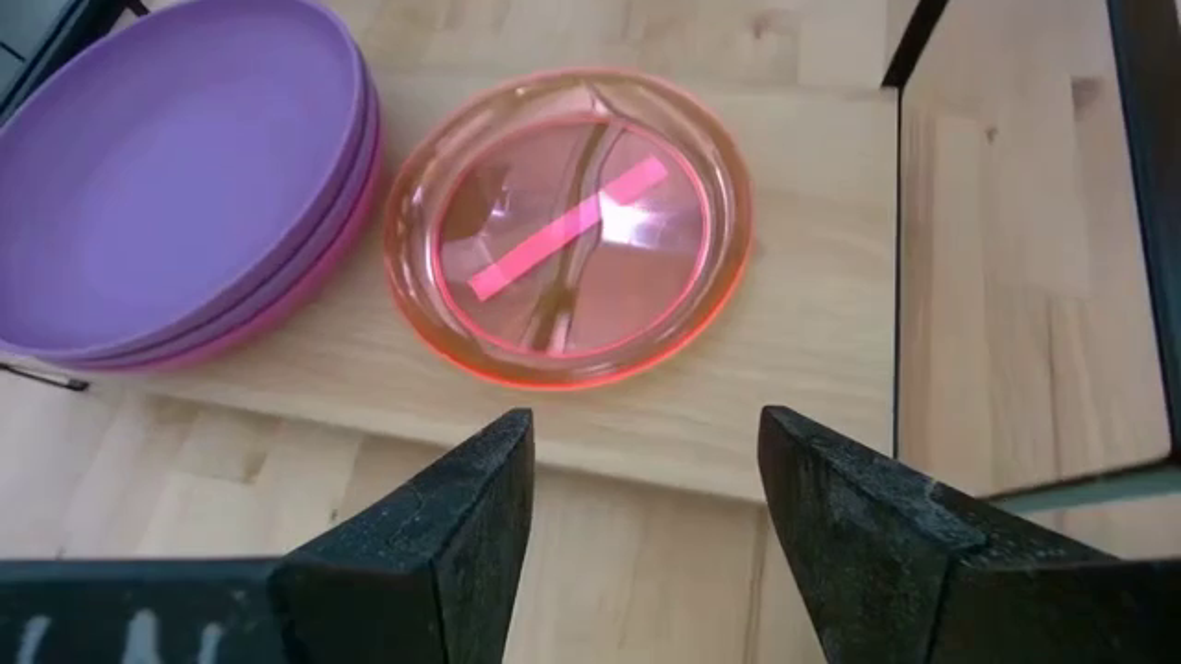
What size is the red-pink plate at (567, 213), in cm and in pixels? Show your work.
Real span: about 15.6 cm
Opposite edges: (386, 229), (751, 229)
Span in the image = 751 - 386 = 365 px
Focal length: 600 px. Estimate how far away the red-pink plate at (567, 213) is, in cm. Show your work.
Depth = focal length * real span / span in the image = 600 * 15.6 / 365 = 25.6 cm
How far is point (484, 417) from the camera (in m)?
0.237
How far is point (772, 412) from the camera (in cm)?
10.4
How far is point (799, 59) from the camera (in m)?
0.344
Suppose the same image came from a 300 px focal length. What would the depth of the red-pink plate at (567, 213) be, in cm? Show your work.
Depth = focal length * real span / span in the image = 300 * 15.6 / 365 = 12.8 cm
